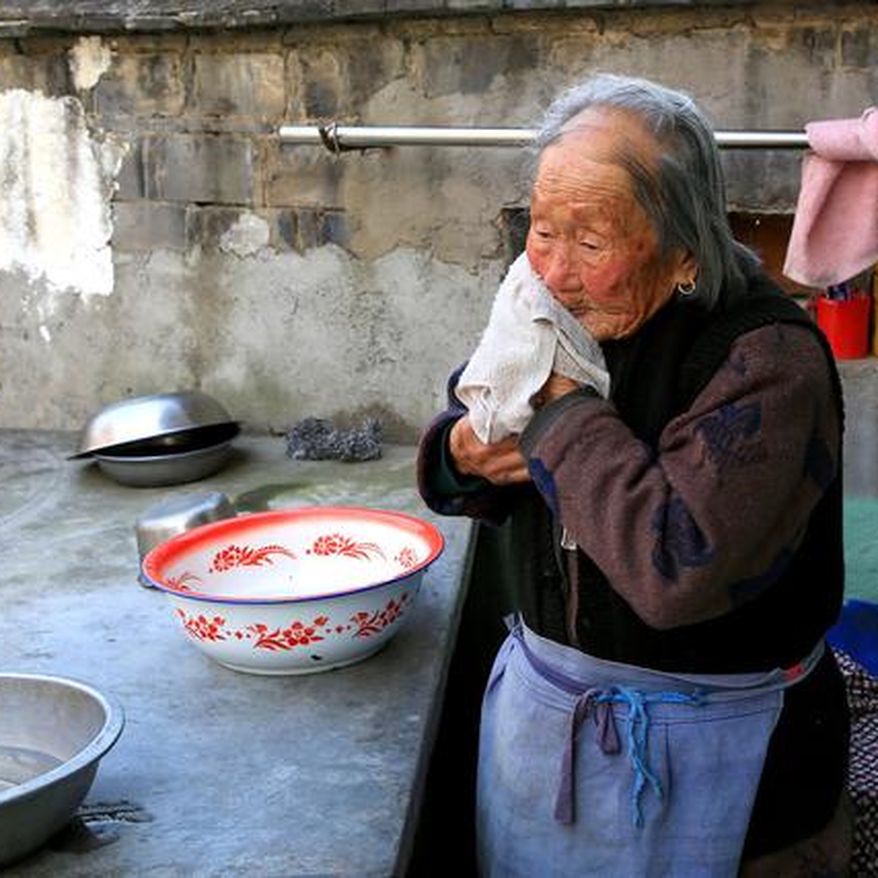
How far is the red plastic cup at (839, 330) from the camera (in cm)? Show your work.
Edges: (855, 292), (855, 359)
Actual size ≈ 19.7 cm
Size in the image = 359 - 292 = 67 px
Focal length ≈ 1400 px
Depth = focal length · actual size / size in the image = 1400 · 19.7 / 67 = 411.6 cm
